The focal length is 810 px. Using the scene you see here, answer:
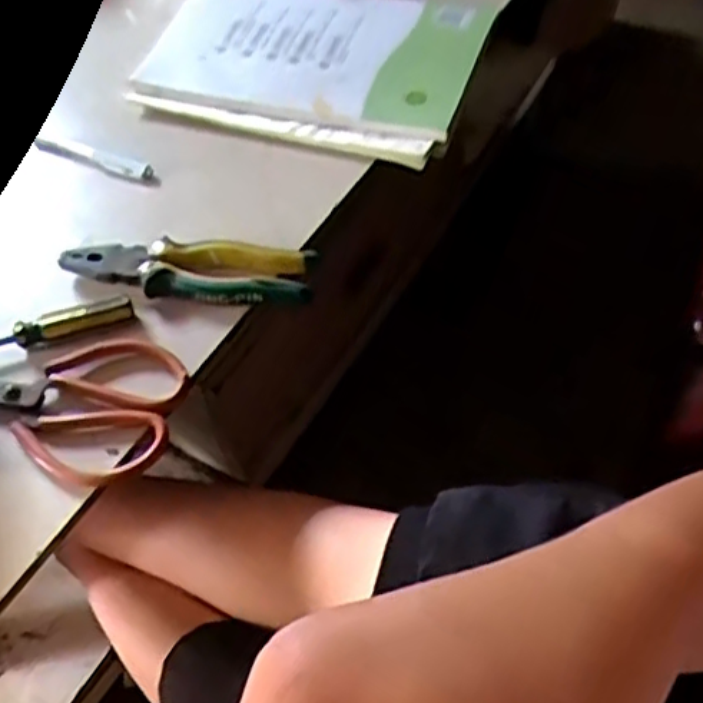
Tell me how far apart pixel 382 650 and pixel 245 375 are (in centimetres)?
64.3

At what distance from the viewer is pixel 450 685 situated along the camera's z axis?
0.159 m

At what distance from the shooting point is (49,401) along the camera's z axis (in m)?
0.544

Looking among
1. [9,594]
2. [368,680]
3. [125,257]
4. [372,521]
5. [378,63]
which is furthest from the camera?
[378,63]

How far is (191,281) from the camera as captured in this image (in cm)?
58.7

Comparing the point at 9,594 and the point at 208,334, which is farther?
the point at 208,334

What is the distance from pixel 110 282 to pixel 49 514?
0.608ft

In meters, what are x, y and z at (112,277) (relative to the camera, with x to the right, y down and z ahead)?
(-0.178, -0.055, 0.599)

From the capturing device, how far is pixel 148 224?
0.682 meters

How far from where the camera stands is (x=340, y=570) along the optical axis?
52.9cm

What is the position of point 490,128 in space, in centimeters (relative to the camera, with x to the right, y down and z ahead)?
(21.0, -33.8, 124.6)

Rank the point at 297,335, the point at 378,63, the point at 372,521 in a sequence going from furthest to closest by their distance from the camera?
the point at 297,335 → the point at 378,63 → the point at 372,521

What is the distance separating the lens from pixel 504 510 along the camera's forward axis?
0.482 m

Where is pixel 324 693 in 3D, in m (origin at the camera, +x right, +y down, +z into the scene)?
(-0.006, 0.069, 0.161)

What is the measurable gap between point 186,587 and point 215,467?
11.82 inches

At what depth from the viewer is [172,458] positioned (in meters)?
0.916

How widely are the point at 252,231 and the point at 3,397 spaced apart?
0.242 metres

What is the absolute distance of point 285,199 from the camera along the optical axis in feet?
2.187

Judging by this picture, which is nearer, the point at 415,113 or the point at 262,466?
the point at 415,113

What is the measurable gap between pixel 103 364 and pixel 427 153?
0.317m

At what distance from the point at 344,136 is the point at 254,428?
12.14 inches

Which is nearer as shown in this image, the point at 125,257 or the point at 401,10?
the point at 125,257

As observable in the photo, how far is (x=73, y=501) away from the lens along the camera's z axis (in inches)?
19.48
